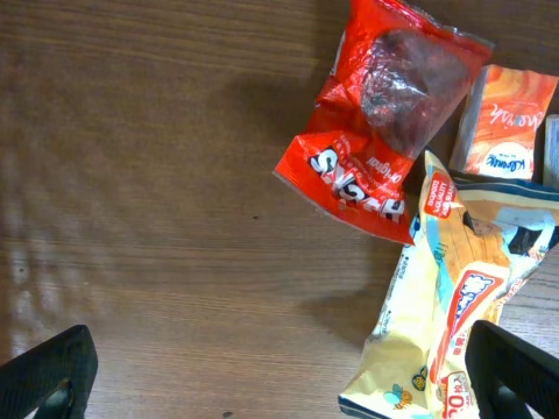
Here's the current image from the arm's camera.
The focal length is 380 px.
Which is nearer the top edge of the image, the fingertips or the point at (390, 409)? The fingertips
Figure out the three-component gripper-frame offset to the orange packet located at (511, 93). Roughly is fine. 15 cm right / 3 cm up / 19 cm forward
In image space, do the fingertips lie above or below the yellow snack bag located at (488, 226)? Below
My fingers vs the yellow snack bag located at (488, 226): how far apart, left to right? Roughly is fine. 13 cm right
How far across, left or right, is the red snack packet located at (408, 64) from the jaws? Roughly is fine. 8 cm right
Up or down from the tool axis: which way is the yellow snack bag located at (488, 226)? Down
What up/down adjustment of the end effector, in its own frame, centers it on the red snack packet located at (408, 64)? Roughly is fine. 5 cm up
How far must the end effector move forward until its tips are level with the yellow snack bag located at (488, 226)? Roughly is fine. Approx. 14 cm
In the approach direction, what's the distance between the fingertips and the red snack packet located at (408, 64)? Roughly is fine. Approx. 19 cm
